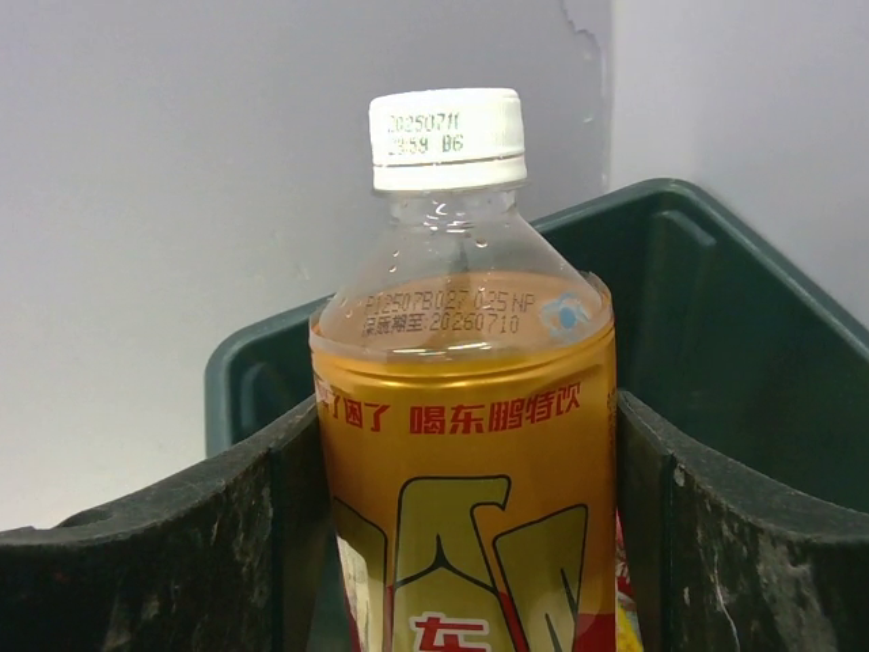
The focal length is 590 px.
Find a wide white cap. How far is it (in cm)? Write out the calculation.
Pixel: (446, 132)
Endpoints: (372, 145), (524, 134)
Apparent span = √((524 - 372)² + (145 - 134)²) = 152 px
Actual span ≈ 3.0 cm
Distance = focal length · actual span / apparent span = 590 · 3.0 / 152 = 11.6 cm
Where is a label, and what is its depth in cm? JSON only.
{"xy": [469, 447], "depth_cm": 10.5}
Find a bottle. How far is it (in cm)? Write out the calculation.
Pixel: (465, 329)
Endpoints: (315, 371), (614, 369)
Apparent span = √((614 - 315)² + (371 - 369)²) = 299 px
Actual span ≈ 5.8 cm
Distance = focal length · actual span / apparent span = 590 · 5.8 / 299 = 11.4 cm
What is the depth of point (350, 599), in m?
0.13
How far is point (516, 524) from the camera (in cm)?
11.0
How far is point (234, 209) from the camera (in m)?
0.34
